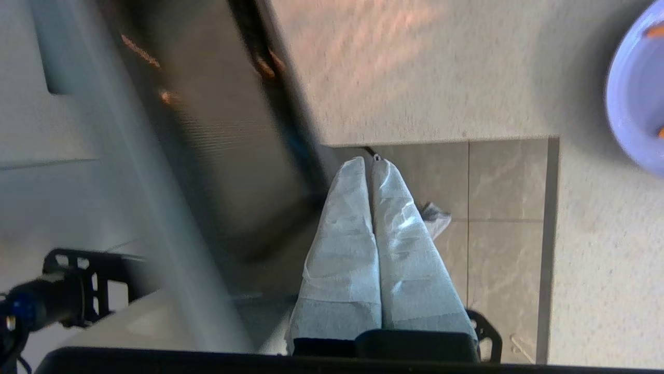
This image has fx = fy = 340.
**Question:** between the point at (644, 99) and the point at (75, 168) which is further from camera
**Answer:** The point at (75, 168).

**Question:** distance from the point at (563, 343) to the point at (630, 262)? (Unit: mm) Roughly is fine. Write numbers in words.
**Answer:** One hundred twenty millimetres.

**Question:** Need depth of the point at (461, 71) from the camera. (Unit: mm) Roughly is fine. Write numbers in words.
**Answer:** Three hundred seventy-two millimetres.

